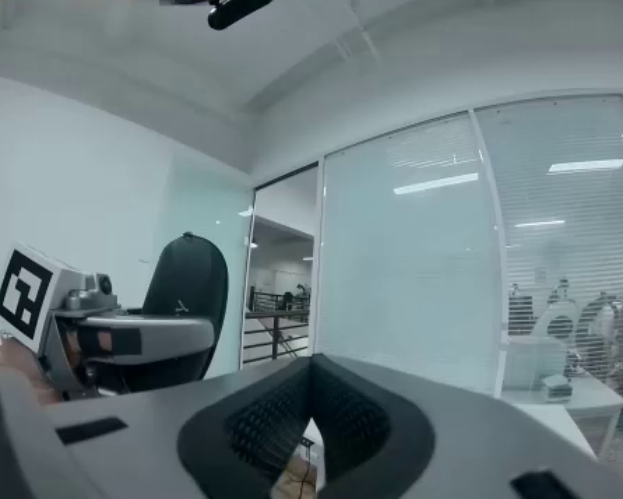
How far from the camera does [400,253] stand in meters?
1.134

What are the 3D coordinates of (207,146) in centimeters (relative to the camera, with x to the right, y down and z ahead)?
(-107.4, -107.5, 192.5)

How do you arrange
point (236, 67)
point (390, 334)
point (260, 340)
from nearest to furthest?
1. point (390, 334)
2. point (236, 67)
3. point (260, 340)

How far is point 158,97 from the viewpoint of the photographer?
4.972 feet

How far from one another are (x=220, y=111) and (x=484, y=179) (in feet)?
8.353

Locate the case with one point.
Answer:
(187, 283)

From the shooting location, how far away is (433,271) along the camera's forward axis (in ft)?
3.288

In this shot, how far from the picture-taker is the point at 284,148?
6.440 ft

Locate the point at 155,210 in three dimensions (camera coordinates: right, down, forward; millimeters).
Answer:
(-1242, -315, 1441)

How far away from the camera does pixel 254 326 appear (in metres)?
2.426

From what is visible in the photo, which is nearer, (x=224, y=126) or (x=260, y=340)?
(x=224, y=126)

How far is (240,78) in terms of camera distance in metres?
1.840

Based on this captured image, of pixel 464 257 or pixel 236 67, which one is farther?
pixel 236 67

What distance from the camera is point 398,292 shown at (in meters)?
1.093

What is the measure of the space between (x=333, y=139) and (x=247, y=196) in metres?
1.064

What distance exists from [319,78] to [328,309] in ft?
7.380

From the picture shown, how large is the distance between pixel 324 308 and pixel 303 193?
1.177m

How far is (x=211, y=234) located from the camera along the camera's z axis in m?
1.807
